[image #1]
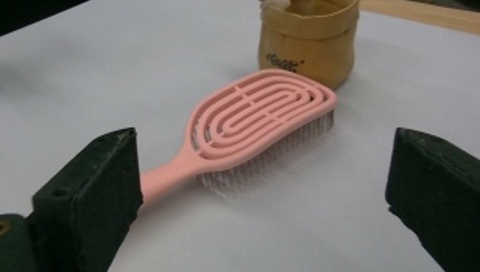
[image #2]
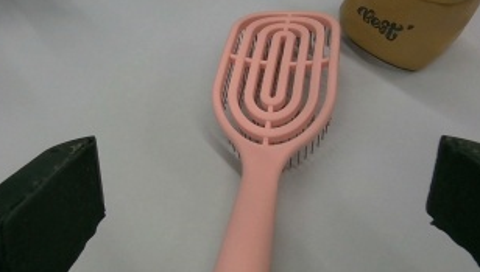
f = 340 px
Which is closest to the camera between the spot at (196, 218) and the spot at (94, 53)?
Closer: the spot at (196, 218)
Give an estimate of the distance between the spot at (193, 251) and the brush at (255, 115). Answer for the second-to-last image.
roughly 96 mm
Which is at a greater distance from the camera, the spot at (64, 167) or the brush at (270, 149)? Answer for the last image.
The brush at (270, 149), by depth.
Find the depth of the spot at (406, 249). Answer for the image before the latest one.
187 mm from the camera.
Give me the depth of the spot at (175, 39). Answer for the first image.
The camera is 412 mm from the spot at (175, 39).
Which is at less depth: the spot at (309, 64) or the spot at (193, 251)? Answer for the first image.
The spot at (193, 251).
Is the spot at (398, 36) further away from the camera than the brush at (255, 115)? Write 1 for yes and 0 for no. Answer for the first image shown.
1
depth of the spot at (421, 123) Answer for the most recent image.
Estimated at 217 mm.
